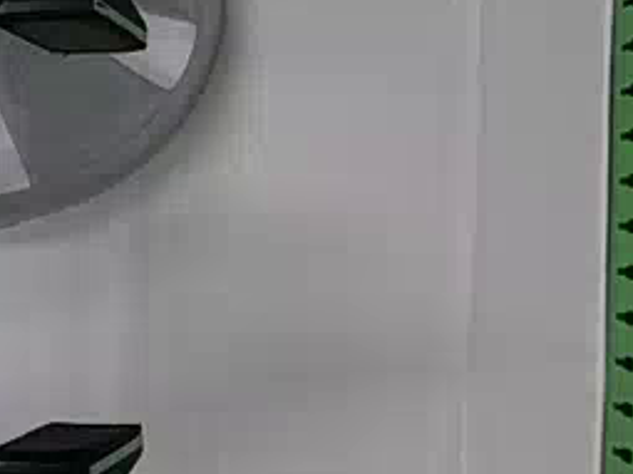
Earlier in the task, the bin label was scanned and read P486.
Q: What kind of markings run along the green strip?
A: A row of evenly spaced dark, pointed shapes runs along it.
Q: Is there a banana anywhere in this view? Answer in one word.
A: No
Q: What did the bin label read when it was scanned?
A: P486
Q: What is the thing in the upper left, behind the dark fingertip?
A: A round grey object with whitish patches
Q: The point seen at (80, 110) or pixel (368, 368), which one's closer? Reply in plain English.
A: Looks like the point seen at (80, 110).
